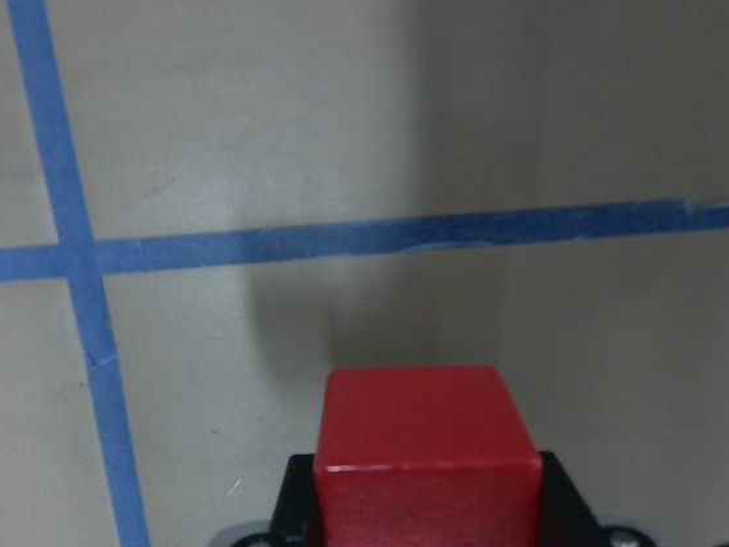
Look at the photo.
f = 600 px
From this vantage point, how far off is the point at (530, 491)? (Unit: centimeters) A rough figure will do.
13
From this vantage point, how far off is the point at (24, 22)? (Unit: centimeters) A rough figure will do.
16
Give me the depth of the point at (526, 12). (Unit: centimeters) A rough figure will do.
16
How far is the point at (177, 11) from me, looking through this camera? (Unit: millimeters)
157
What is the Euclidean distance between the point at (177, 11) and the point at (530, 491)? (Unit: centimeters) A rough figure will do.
15
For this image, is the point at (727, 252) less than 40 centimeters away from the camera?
Yes
